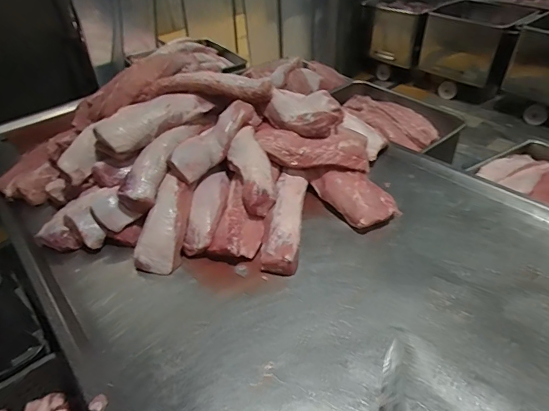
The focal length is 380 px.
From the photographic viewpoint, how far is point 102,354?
75.4cm

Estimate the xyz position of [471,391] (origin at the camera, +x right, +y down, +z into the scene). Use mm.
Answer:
(353, 333, 682)

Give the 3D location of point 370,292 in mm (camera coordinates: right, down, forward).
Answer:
(221, 201, 877)

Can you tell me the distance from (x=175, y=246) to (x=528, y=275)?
2.736ft

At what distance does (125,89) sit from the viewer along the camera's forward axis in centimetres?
120.4

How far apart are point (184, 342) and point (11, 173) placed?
0.853 metres

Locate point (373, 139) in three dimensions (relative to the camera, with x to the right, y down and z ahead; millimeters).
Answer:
(329, -220, 1260)

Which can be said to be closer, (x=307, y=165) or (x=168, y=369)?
(x=168, y=369)

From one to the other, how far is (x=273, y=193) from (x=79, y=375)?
23.65 inches

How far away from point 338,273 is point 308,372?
0.866 feet

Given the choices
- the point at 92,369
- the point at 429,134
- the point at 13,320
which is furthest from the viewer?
the point at 429,134

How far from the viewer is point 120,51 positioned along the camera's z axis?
2.436 m

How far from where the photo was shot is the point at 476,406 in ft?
2.176

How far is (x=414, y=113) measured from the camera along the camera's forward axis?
173.0 cm

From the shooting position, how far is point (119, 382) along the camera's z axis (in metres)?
0.714

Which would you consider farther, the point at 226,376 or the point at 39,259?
the point at 39,259

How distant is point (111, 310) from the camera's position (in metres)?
0.852

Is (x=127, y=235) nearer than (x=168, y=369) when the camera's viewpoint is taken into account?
No

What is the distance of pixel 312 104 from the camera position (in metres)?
1.285

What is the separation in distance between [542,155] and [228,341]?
5.045 feet

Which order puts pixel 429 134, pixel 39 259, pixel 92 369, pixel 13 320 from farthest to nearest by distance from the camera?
pixel 429 134 → pixel 39 259 → pixel 13 320 → pixel 92 369

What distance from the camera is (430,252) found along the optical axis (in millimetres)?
953

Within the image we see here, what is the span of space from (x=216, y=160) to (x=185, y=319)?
469 millimetres
